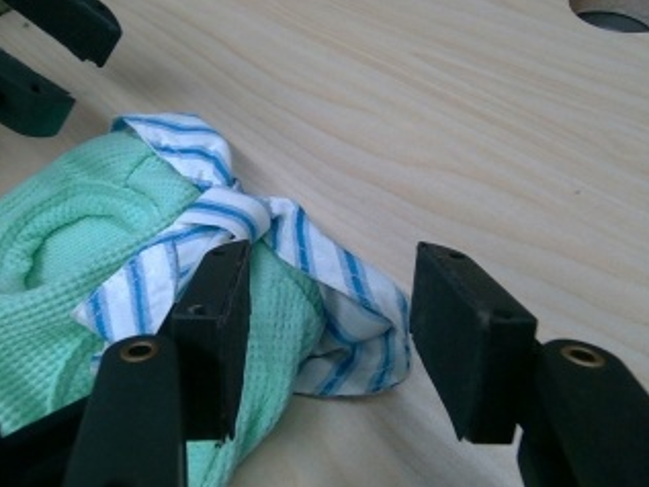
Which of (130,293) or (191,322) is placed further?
(130,293)

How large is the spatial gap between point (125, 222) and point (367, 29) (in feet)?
0.543

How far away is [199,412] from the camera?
70mm

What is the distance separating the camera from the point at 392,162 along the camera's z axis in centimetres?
19.2

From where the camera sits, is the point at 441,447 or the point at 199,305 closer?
the point at 199,305

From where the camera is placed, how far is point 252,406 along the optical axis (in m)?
0.123

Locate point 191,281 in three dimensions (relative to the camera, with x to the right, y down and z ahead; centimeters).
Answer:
(-2.5, 0.7, 8.0)

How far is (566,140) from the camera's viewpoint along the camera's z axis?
19.4 cm

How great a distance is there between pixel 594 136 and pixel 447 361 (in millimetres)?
158

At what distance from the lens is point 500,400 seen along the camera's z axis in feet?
0.242

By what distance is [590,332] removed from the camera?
0.150 metres

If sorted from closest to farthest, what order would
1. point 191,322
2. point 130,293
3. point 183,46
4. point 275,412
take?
point 191,322
point 130,293
point 275,412
point 183,46

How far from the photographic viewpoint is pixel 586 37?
230 mm

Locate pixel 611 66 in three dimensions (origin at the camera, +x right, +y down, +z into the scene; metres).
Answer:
(0.133, -0.082, 0.217)

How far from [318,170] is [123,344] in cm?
13.6

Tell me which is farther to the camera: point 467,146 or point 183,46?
point 183,46

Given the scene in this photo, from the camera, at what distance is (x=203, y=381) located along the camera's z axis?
0.069 metres

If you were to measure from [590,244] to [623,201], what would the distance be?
2.5 cm

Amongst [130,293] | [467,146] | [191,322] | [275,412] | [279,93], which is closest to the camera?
[191,322]

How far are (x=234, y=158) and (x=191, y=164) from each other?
0.039 m

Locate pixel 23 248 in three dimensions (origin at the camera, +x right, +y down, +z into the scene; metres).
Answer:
(-0.118, 0.002, 0.165)

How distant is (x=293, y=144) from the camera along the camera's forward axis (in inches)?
7.88

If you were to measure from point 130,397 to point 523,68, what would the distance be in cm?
22.8
